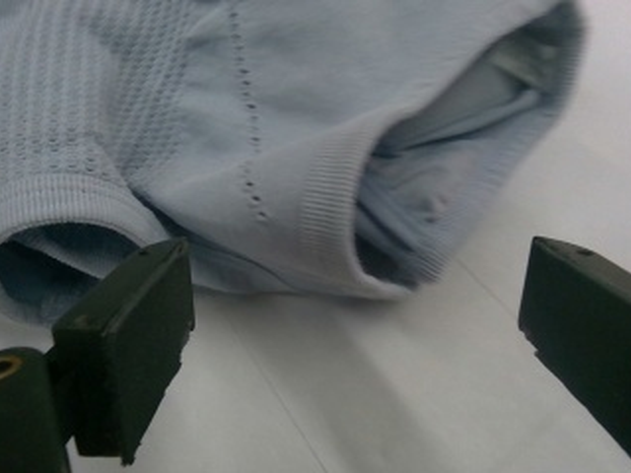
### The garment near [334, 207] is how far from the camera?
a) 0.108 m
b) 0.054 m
a)

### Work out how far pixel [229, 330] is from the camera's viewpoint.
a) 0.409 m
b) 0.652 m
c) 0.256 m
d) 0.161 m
d)

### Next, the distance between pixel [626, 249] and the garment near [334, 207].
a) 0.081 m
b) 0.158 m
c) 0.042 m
b)

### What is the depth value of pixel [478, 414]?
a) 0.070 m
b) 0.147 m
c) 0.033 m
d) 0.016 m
b)

